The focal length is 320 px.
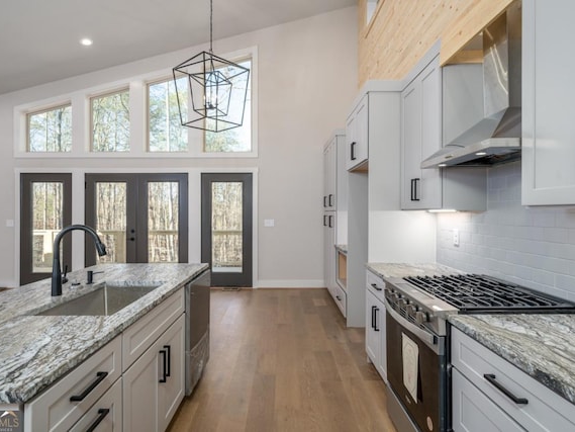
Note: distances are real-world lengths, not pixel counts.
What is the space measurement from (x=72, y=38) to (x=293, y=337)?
4.97 m

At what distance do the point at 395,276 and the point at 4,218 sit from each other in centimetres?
662

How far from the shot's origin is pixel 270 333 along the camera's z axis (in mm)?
3539

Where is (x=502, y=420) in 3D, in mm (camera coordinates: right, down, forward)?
(730, 694, 1114)

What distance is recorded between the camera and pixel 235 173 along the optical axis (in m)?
5.57

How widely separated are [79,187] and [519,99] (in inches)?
245

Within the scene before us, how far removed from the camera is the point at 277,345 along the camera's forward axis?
10.6 feet

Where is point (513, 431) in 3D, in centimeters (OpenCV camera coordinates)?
(73, 70, 107)

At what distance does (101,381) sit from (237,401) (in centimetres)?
141

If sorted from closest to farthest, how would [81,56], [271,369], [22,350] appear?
[22,350], [271,369], [81,56]

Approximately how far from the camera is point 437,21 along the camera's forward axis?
2601mm

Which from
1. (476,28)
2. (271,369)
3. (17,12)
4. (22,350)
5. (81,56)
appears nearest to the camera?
(22,350)

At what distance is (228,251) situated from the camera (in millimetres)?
5618

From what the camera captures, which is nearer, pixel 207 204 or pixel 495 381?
pixel 495 381

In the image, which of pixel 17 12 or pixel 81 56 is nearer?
pixel 17 12

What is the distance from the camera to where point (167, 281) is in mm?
2038

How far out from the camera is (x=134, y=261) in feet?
18.4

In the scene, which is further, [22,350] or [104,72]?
[104,72]

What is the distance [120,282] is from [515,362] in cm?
204

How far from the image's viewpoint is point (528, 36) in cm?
133

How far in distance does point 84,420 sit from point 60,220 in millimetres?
5737

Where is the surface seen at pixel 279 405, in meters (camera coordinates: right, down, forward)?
(-0.06, 1.32, 2.25)

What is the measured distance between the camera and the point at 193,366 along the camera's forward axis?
88.3 inches
